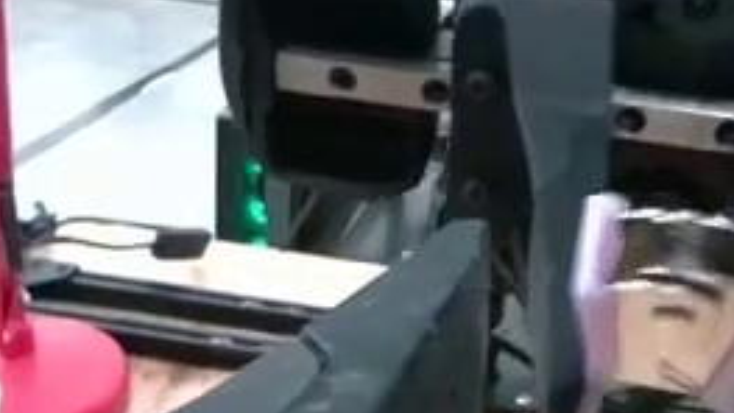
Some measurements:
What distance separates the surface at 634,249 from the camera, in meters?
0.10 metres.
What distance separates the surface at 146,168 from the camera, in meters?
3.21 metres.
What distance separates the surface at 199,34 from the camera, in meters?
4.70 metres.
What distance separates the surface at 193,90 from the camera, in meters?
3.98 metres.
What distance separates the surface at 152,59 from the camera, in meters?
4.26 metres.
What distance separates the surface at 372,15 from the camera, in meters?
0.19 metres.
